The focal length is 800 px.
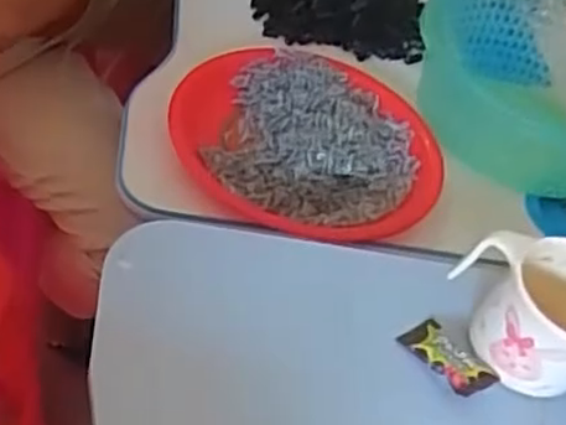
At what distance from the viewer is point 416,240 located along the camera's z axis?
26.81 inches

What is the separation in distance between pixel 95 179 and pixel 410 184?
1.111 ft

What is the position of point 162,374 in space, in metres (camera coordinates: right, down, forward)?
(-0.070, 0.096, 0.468)

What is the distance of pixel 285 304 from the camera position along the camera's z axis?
515 millimetres

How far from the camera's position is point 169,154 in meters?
0.684

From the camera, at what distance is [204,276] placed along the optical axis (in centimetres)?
51.4

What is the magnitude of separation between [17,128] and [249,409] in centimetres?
56.5

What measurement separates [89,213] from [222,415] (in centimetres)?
46.7

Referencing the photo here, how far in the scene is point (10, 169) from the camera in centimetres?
89.5

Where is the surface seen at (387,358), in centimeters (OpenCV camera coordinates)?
(6.1, 9.1, 52.3)

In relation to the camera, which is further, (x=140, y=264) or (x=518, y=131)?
(x=518, y=131)

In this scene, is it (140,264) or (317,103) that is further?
(317,103)

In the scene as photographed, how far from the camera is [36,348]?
121.7 centimetres

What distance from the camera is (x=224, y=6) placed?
2.994 ft

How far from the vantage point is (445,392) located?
51.8cm

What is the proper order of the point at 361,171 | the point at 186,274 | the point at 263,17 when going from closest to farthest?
1. the point at 186,274
2. the point at 361,171
3. the point at 263,17

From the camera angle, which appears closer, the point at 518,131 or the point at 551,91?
the point at 518,131

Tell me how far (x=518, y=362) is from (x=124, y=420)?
233 mm

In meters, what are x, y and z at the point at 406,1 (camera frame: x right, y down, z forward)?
(0.129, -0.232, 0.962)

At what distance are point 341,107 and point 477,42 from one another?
201mm

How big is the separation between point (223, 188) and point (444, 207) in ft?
0.601

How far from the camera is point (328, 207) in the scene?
687mm

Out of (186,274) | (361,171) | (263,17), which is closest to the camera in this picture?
(186,274)
